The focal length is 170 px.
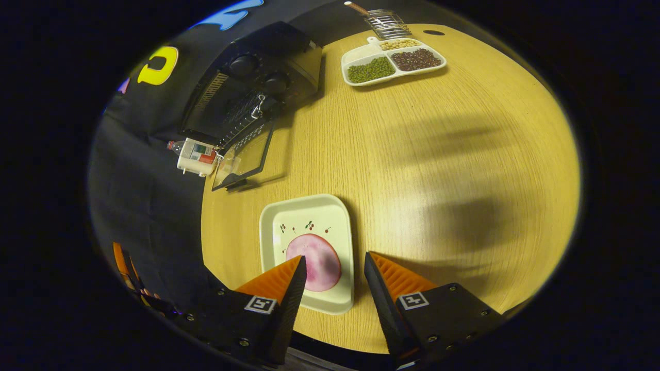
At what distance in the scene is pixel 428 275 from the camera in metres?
0.099

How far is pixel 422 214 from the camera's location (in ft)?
0.382

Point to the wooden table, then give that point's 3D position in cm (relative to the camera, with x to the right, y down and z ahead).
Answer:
[438, 154], at (9.0, -3.2, 11.5)

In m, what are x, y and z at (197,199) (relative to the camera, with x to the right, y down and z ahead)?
(-0.988, 0.091, 0.918)

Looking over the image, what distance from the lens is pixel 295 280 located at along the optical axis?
98 millimetres

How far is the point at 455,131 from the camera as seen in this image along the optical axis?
0.107 metres

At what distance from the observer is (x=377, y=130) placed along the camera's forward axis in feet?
0.515

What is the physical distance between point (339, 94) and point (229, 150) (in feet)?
0.910

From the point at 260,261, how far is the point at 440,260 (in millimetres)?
255

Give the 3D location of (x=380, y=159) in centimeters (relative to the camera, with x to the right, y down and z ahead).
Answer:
(4.6, -3.2, 14.9)

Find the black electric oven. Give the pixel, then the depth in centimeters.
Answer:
(252, 87), 18.1 centimeters

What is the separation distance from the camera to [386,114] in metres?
0.153

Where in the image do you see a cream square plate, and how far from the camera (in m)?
(337, 216), 0.161 m

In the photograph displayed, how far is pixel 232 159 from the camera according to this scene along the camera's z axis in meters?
0.290

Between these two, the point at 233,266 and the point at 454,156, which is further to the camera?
the point at 233,266

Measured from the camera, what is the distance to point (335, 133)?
7.55 inches

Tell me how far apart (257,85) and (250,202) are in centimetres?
22.8

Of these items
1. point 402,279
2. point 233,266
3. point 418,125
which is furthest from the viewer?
point 233,266

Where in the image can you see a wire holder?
(384, 20)

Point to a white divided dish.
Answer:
(394, 59)

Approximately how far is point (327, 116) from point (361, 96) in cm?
5.6

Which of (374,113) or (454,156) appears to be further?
(374,113)
